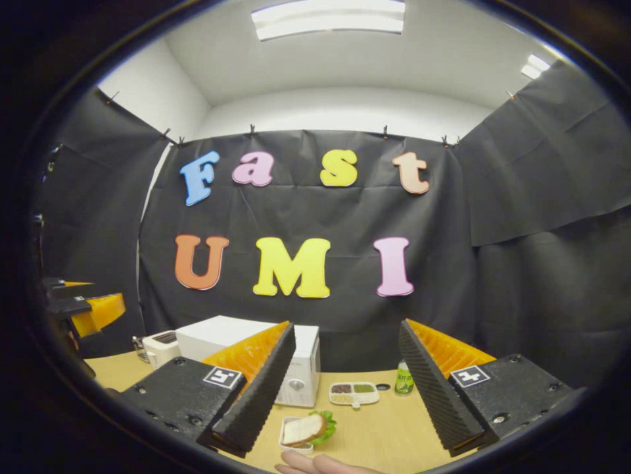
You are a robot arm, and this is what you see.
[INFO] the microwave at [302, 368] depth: 17.4 inches
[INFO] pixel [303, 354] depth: 17.9 inches
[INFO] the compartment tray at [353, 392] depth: 20.1 inches
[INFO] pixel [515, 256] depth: 20.3 inches
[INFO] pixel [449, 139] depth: 39.4 inches
